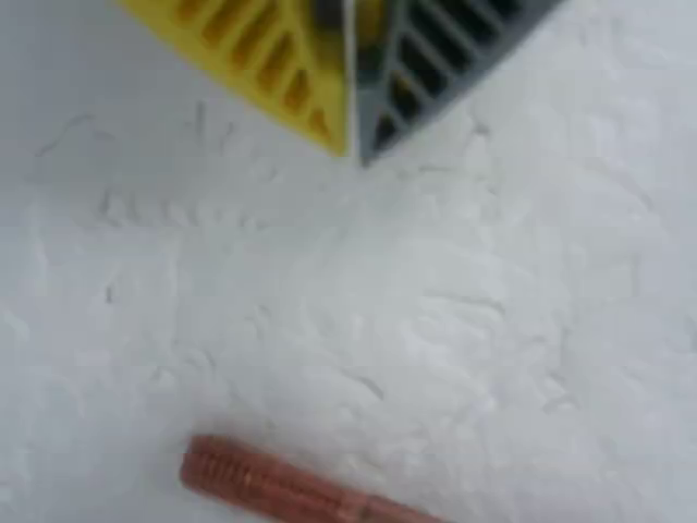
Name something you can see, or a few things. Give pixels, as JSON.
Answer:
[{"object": "loose copper bolt", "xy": [295, 496]}]

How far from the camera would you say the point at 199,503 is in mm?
138
